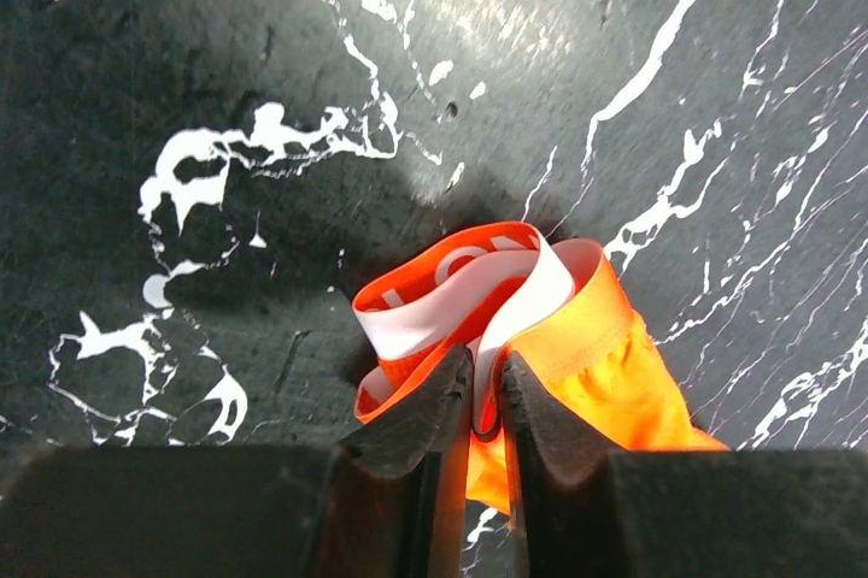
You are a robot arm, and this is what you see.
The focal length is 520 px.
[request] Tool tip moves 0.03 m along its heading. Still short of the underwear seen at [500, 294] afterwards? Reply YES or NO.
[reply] NO
